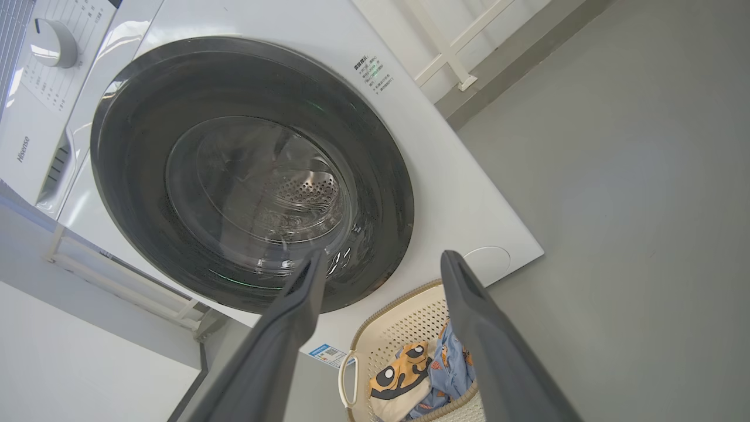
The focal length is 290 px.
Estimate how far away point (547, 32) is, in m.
1.007
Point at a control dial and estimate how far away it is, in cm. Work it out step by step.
Position in the image: (52, 43)
Edges: (51, 67), (57, 20)
Apparent size = √((57 - 51)² + (67 - 20)²) = 47 px
Actual size ≈ 5.6 cm
Distance from the camera = focal length · actual size / apparent size = 290 · 5.6 / 47 = 34.6 cm
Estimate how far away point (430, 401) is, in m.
0.481
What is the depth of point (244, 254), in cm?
54.1
